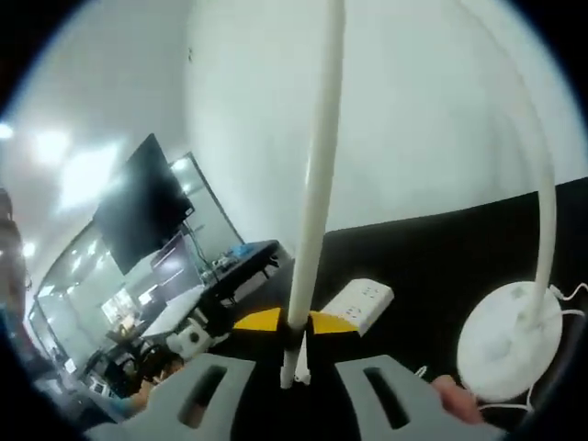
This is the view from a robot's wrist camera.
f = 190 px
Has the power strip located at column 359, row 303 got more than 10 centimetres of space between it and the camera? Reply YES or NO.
YES
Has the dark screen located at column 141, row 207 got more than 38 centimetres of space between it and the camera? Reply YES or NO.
YES
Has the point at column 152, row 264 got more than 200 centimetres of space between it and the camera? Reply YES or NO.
NO
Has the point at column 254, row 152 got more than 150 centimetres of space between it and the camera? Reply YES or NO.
NO
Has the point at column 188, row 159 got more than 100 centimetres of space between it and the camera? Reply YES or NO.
YES
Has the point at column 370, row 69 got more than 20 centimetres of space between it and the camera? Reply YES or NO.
YES
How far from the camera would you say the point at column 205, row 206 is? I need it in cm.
roughly 246.4 centimetres
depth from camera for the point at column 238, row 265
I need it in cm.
roughly 141.2 centimetres
